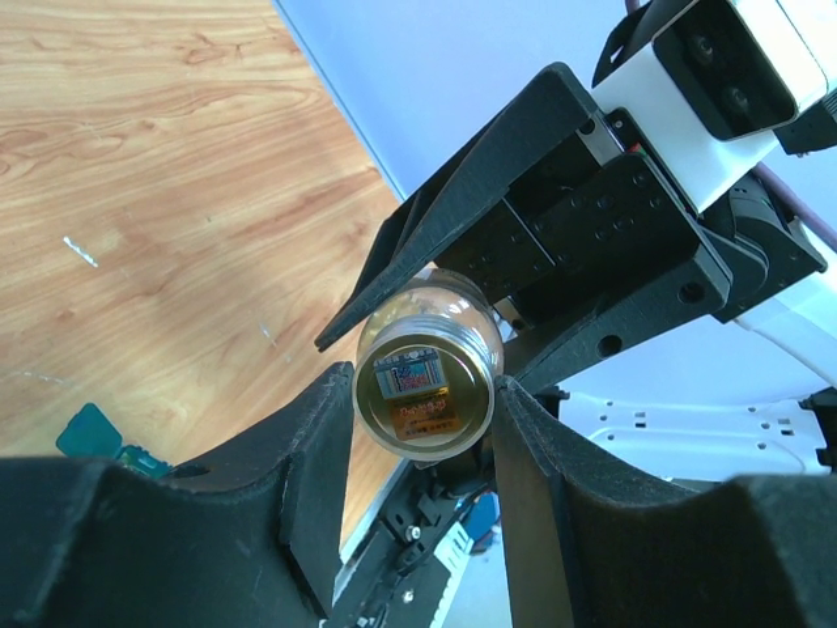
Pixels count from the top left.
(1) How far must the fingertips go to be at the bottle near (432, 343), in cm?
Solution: 1.9 cm
